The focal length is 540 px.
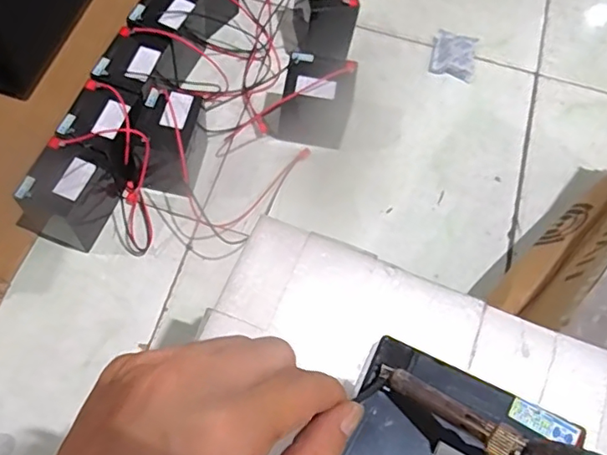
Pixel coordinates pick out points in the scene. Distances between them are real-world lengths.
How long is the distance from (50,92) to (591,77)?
0.800 m

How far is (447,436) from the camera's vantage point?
0.714 ft

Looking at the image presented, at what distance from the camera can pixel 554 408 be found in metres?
0.324

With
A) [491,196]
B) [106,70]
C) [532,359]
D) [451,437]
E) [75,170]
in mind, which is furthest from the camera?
[491,196]

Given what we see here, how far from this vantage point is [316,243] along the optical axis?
14.04 inches

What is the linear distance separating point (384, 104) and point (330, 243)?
496 mm

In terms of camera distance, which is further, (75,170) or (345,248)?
(75,170)

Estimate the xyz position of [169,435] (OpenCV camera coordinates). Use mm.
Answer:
(-39, 61, 153)

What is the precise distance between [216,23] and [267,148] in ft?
0.734

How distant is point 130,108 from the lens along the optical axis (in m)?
0.653

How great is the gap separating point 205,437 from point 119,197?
60.7cm

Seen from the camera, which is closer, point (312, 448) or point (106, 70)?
point (312, 448)

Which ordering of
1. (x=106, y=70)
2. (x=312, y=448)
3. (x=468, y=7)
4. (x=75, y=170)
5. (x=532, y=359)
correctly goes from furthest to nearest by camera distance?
(x=468, y=7)
(x=106, y=70)
(x=75, y=170)
(x=532, y=359)
(x=312, y=448)

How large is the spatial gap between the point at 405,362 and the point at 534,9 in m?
0.858

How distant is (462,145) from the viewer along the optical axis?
2.625 feet

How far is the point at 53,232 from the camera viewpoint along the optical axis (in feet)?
2.192

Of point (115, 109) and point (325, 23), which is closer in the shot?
point (115, 109)

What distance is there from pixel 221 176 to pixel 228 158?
31 mm

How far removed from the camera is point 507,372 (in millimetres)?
332

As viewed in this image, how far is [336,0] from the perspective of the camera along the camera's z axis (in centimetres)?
77.2

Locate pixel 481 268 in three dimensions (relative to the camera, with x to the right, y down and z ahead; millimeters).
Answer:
(226, 53, 717)

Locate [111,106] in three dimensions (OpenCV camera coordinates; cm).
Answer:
(-23.4, -14.6, 65.5)

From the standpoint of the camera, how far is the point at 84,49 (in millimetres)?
804
